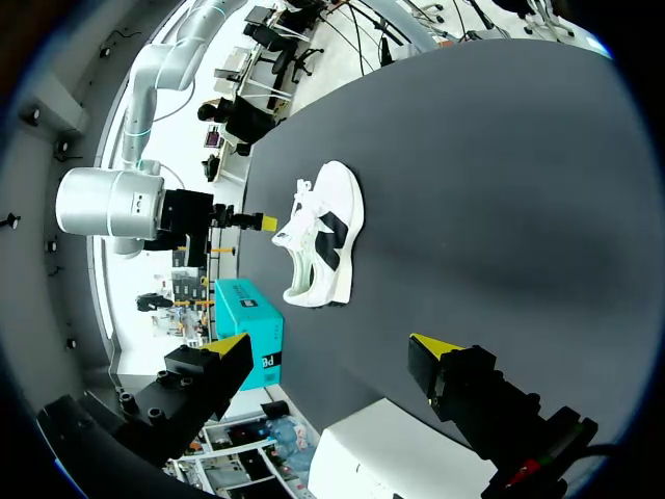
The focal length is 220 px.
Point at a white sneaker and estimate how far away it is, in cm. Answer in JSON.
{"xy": [319, 234], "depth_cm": 38.2}
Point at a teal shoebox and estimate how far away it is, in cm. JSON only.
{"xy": [243, 311], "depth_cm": 63.6}
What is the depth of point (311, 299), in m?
0.39
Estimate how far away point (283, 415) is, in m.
2.26
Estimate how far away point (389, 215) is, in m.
0.36
